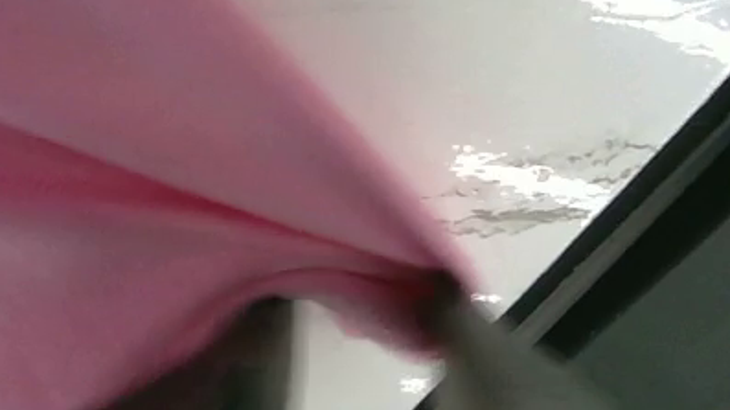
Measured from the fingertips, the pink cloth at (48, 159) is sixty-five millimetres away.
